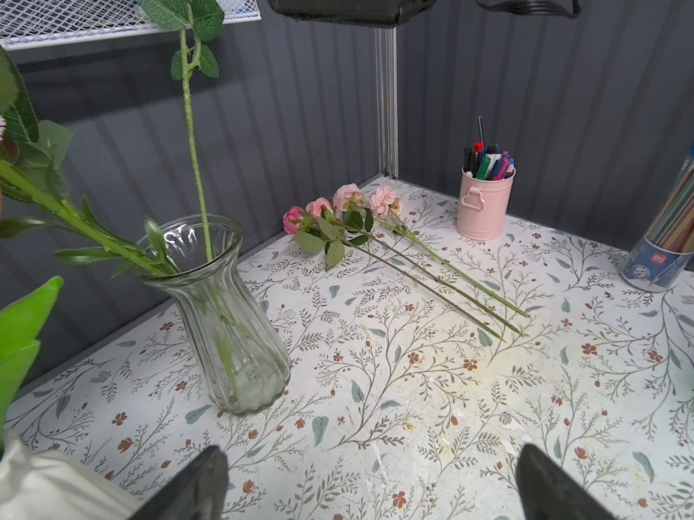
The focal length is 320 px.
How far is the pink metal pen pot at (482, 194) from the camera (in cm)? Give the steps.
True span ≈ 10.7 cm
Edge pixels: (479, 240), (487, 180)
Apparent span = √((487 − 479)² + (240 − 180)²) = 61 px
Depth = focal length × true span / apparent span = 320 × 10.7 / 61 = 56.1 cm
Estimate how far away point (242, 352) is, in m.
0.331
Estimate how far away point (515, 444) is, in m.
0.346
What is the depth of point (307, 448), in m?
0.358
